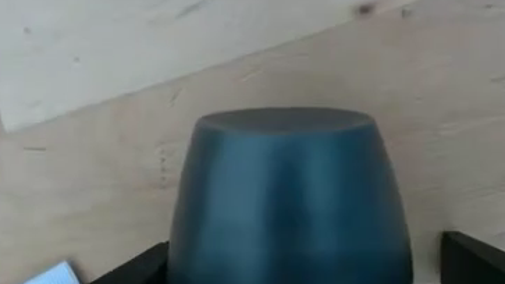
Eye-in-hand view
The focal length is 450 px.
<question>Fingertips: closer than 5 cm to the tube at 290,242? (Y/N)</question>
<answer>Y</answer>
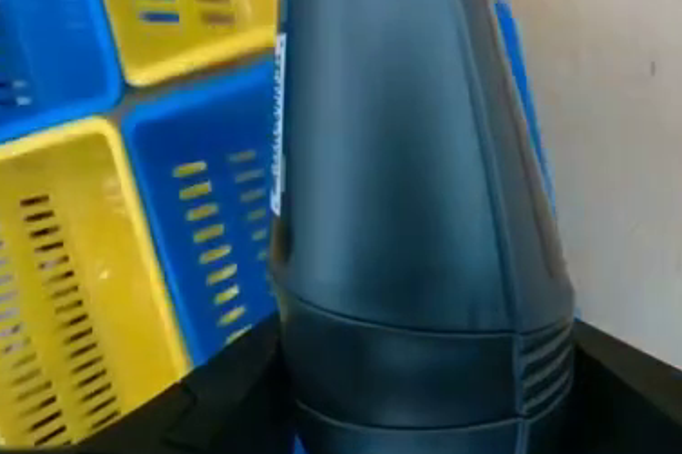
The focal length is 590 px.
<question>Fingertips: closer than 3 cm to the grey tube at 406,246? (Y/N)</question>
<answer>N</answer>
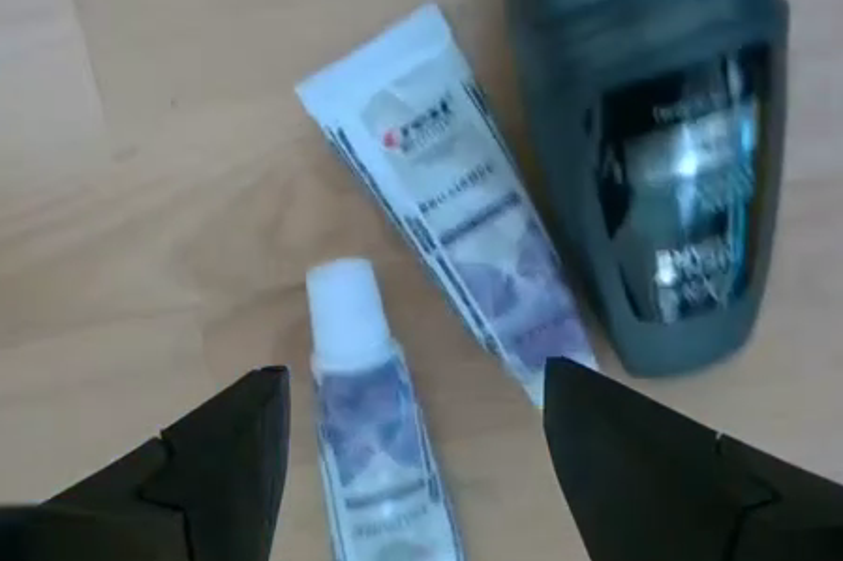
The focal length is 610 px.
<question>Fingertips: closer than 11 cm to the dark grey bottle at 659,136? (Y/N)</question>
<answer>Y</answer>
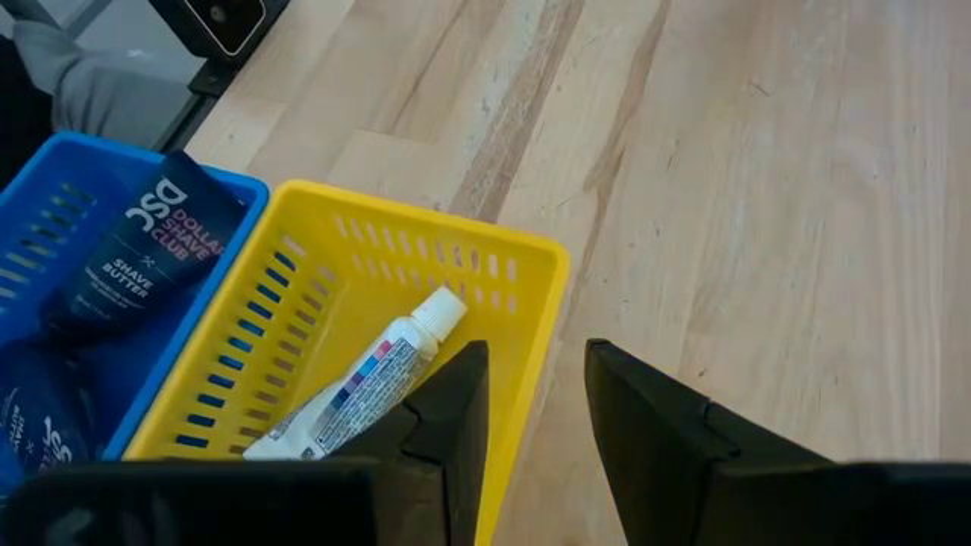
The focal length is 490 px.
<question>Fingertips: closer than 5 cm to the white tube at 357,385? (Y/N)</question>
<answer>N</answer>
